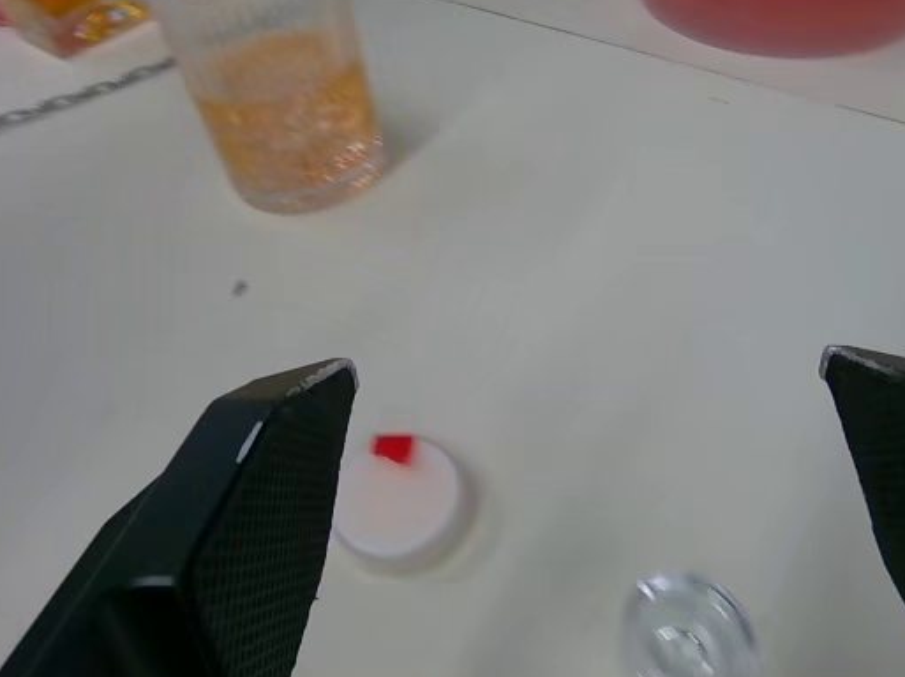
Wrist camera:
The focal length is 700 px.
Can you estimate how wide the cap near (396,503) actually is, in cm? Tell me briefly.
Side to side, the width of the cap near (396,503) is about 3.4 cm.
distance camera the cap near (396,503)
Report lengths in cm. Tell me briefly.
In this image, the depth of the cap near (396,503) is roughly 18.4 cm.
